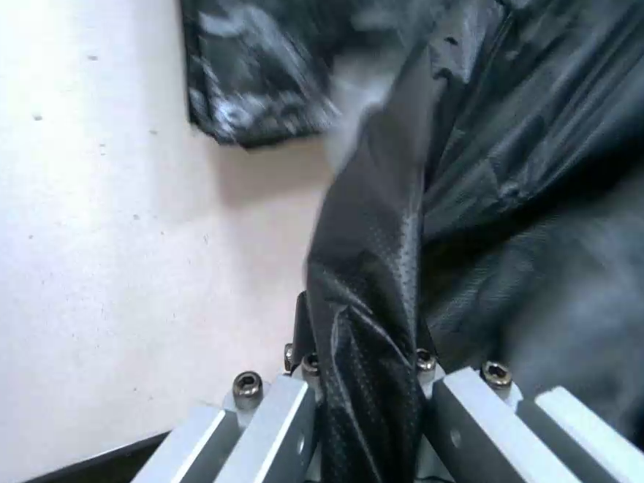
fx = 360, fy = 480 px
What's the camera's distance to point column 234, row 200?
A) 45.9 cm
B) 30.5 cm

A

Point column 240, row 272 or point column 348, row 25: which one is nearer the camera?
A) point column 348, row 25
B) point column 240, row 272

A

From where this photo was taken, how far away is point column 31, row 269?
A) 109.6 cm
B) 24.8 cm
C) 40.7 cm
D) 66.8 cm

C

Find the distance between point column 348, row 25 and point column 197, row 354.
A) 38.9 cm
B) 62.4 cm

A

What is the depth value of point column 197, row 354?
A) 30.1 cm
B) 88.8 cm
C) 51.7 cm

C

